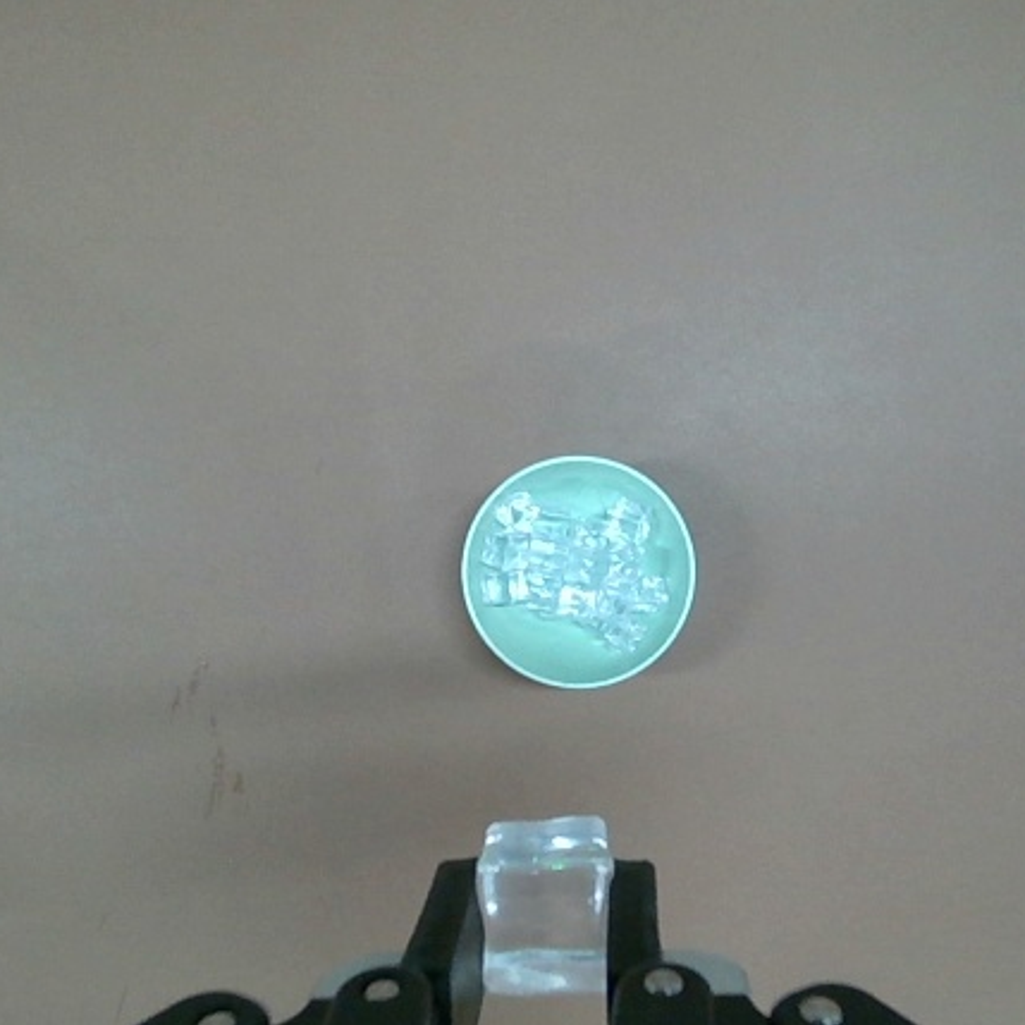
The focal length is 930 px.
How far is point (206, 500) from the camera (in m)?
0.58
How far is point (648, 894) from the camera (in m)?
0.15
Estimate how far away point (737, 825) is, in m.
0.60
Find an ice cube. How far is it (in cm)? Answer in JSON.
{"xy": [545, 906], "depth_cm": 15.0}
